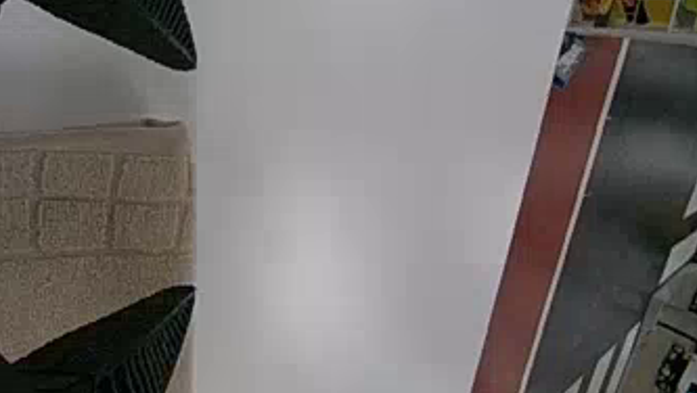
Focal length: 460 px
1. Not the pixel distance, the real one: how far is point (375, 80) from point (13, 74)? No need to be exact.
0.20 meters.
2. What's the distance to point (181, 107) from the camera position? No need to be exact.
0.24 meters.
3. Depth of point (281, 222) minus depth of point (176, 74)? No need to be exact.
0.08 meters.
4. Need depth of point (153, 124) from the camera. No need to be exact.
0.23 meters.
5. Tell me the distance from the viewpoint to point (423, 256). No need to be exact.
0.43 meters.
6. What's the straight distance from point (153, 124) over to point (423, 256)? No need to be exact.
0.28 meters.
7. Is it the case that point (375, 80) is closer to the camera than point (13, 74)? Yes or no?
No.
8. what is distance between point (176, 74) and point (281, 222)
No need to be exact.
0.12 meters.
